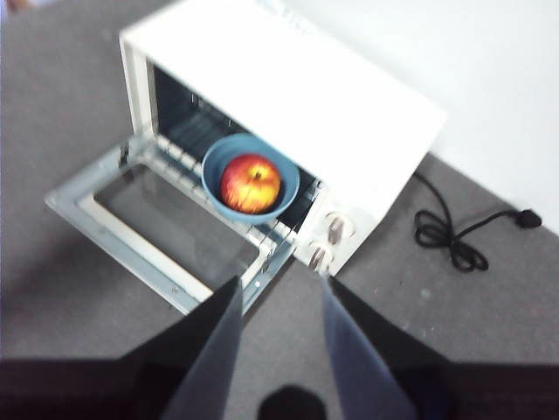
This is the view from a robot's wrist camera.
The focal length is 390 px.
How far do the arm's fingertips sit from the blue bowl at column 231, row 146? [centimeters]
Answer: 37.8 cm.
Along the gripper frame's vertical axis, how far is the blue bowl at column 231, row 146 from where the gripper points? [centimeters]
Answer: Down: 3.3 cm.
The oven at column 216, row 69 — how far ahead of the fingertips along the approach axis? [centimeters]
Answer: 35.8 cm.
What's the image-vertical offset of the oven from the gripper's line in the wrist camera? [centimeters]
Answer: Up: 5.8 cm.
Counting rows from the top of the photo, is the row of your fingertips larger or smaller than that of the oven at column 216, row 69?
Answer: Larger.
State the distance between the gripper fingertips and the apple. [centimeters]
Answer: 33.1 cm.
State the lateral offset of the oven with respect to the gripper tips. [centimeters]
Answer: Left: 7.8 cm.
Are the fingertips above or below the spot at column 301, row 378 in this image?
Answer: Above.
